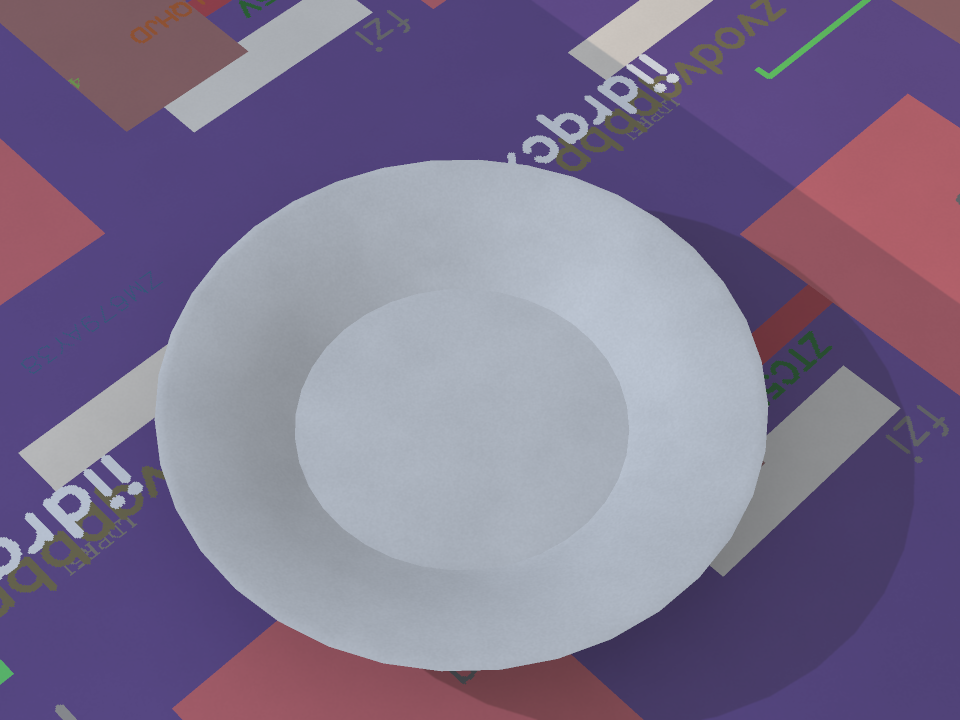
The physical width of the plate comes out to 6 in.
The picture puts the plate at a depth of 18 in.
